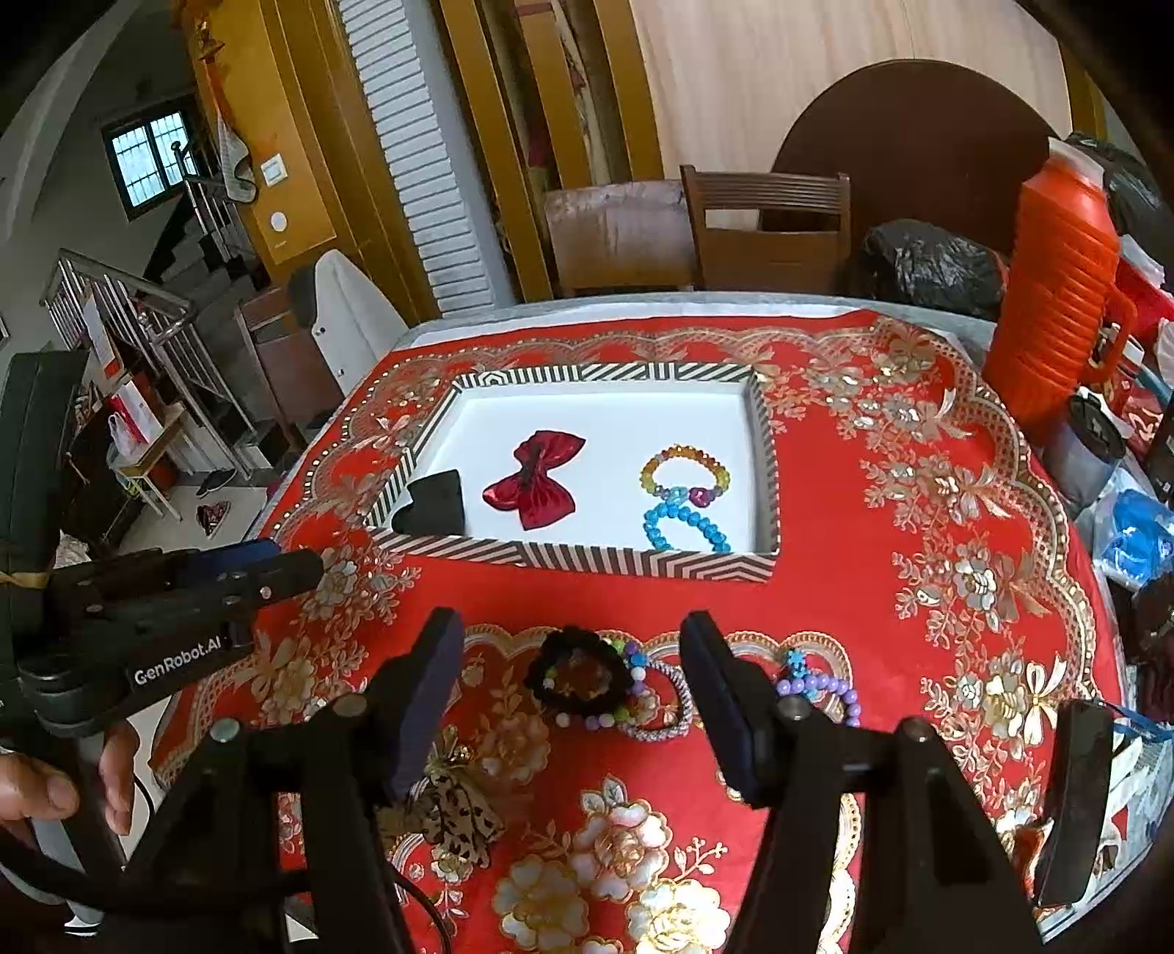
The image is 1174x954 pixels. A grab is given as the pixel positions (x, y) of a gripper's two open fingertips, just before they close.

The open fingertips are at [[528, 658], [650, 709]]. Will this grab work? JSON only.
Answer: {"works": true}

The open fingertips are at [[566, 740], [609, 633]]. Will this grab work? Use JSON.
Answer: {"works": true}

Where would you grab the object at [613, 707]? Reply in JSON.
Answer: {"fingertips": [[525, 712], [654, 652]]}

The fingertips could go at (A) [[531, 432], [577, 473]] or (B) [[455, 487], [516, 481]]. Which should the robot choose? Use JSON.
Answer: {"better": "A", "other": "finger_hits_object"}

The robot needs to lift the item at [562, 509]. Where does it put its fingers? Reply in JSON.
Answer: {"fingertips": [[489, 525], [575, 472]]}

